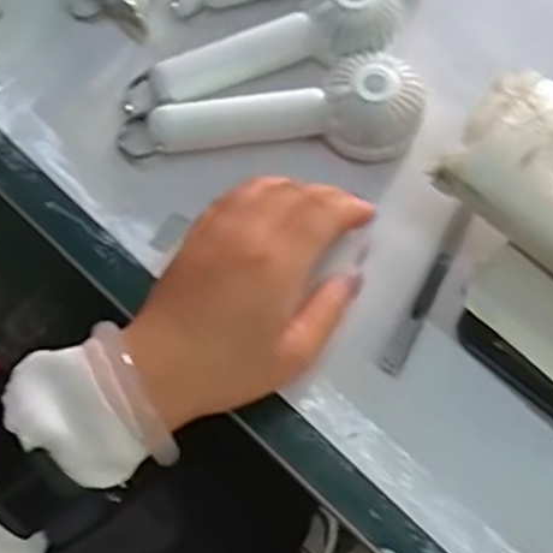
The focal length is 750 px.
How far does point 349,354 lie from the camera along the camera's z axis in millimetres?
379

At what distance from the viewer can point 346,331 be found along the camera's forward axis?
15.12 inches

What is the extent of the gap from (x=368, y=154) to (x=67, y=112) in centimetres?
17.4

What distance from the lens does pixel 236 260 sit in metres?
0.335

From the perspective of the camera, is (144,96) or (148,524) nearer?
(148,524)

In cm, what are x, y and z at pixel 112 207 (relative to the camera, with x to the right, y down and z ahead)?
(-8.9, -3.7, 41.1)

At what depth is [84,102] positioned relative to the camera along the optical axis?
44.2 centimetres

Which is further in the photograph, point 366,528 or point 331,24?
point 331,24

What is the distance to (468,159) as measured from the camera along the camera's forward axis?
36.2cm

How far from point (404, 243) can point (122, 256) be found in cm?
15.1

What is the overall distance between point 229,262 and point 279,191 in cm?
5.2

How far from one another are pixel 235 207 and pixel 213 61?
114 millimetres

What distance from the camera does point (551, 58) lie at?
46.2 cm

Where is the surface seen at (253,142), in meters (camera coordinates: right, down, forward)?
(-0.013, -0.074, 0.422)

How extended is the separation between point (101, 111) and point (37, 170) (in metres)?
0.051

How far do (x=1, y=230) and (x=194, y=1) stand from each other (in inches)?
31.61

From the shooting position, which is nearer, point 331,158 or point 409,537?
point 409,537

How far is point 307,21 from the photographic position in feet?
1.411

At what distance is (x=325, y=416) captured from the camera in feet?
1.198

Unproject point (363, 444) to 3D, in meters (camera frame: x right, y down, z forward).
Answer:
(0.042, 0.082, 0.362)

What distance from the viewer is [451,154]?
0.363 meters
